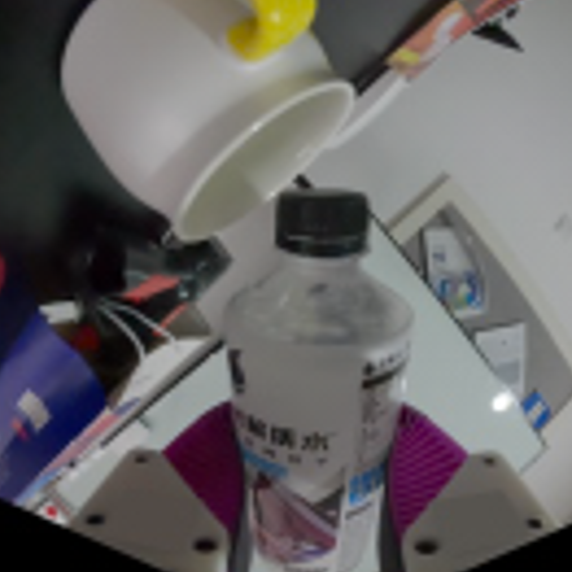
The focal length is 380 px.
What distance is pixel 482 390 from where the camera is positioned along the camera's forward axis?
819mm

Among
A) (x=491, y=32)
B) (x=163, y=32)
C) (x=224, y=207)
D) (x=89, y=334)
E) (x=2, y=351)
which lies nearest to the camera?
(x=163, y=32)

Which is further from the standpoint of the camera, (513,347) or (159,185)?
(513,347)

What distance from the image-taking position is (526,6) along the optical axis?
1.052 m

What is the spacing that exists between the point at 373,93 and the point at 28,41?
38.1 cm

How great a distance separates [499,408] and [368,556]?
600mm

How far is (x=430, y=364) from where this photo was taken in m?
0.804

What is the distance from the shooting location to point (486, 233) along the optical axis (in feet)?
3.745

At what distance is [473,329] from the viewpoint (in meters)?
1.169

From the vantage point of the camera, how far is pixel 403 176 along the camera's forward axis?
1169 mm

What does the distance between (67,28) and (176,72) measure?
0.062 metres

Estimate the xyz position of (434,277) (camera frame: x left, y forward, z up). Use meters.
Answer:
(-0.476, 1.165, 0.023)

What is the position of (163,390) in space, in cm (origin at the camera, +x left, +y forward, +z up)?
(27.7, 81.1, -23.9)

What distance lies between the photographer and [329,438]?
0.326 ft

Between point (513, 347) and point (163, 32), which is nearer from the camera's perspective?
point (163, 32)

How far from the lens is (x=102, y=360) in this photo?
1.232 ft

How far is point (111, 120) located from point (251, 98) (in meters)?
0.044

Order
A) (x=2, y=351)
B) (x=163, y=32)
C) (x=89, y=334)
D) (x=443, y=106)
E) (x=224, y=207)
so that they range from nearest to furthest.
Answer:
(x=163, y=32), (x=224, y=207), (x=2, y=351), (x=89, y=334), (x=443, y=106)

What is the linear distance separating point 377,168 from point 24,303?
112.5 cm

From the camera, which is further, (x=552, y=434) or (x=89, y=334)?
(x=552, y=434)

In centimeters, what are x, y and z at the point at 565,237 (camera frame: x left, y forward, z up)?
(-104.1, 114.1, 15.8)

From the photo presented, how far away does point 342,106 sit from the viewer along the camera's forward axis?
129 mm

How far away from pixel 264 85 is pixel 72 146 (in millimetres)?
123
